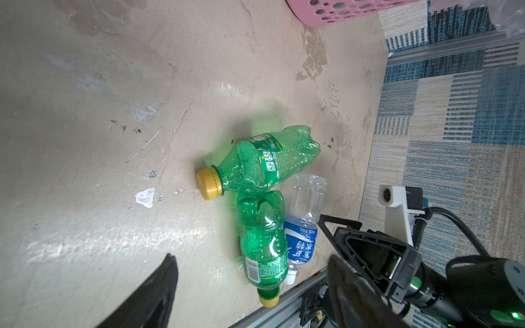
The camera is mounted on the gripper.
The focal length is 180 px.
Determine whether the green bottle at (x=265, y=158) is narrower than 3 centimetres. nope
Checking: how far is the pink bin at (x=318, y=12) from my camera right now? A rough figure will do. 26 centimetres
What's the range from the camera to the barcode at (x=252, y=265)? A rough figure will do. 22 centimetres
